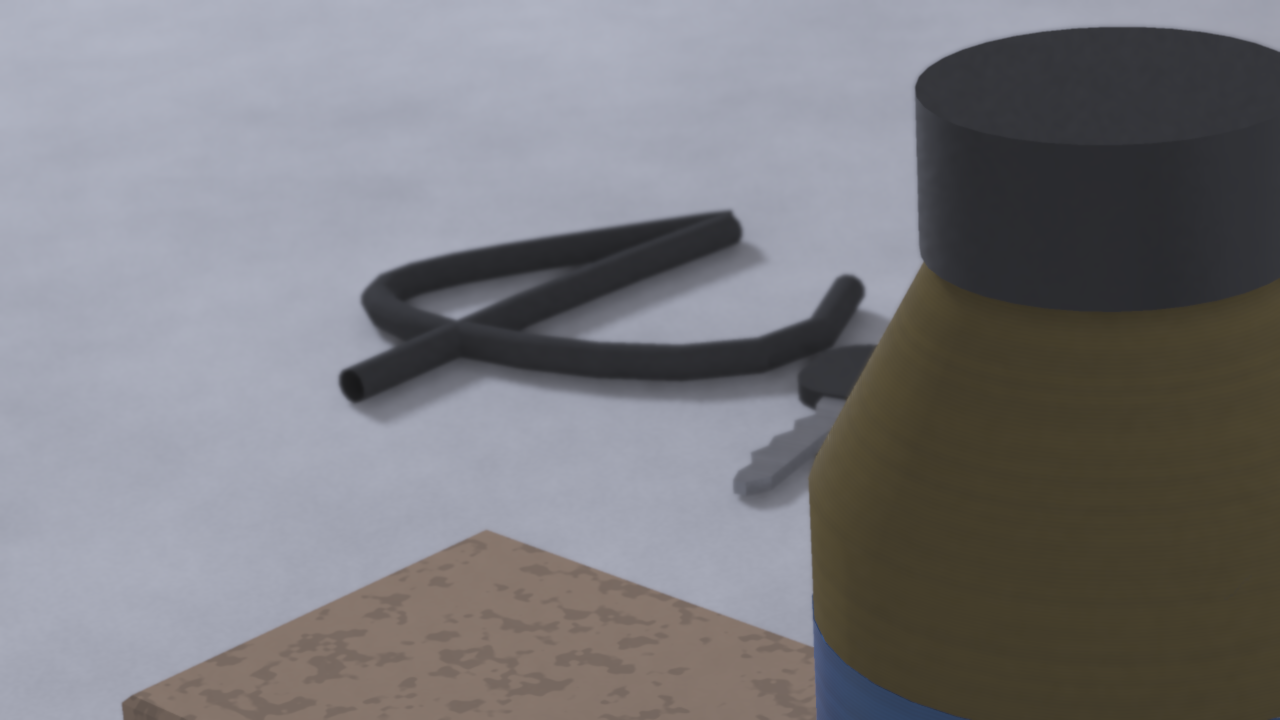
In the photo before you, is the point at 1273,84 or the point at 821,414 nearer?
the point at 1273,84

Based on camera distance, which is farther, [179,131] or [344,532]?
[179,131]

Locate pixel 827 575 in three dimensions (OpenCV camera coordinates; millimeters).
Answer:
(15, 17, 280)

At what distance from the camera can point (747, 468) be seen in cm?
46.8

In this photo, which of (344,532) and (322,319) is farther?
(322,319)

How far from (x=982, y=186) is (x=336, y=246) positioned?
1.018ft

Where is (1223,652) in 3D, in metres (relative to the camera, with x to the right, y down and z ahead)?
(0.043, 0.022, 0.263)

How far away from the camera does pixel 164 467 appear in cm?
48.6

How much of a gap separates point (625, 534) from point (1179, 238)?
203 mm

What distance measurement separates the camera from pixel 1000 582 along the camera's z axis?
0.264 metres

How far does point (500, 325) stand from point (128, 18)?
0.663ft

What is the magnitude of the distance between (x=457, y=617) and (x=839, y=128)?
0.258m

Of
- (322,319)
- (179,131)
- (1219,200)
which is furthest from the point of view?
(179,131)

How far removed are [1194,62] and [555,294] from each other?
0.259 meters

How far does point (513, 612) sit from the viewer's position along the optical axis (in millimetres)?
364

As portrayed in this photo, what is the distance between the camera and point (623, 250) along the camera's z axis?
1.805 feet

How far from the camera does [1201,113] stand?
0.264 m

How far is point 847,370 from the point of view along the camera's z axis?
1.631 ft

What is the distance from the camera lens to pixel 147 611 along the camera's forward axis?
44.3cm

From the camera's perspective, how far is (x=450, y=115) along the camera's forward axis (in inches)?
24.64

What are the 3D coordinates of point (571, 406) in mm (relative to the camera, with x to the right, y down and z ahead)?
(-10, 7, 498)

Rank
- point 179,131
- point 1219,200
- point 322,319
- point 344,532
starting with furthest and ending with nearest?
point 179,131 > point 322,319 > point 344,532 > point 1219,200

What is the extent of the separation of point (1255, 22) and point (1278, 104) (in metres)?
0.395
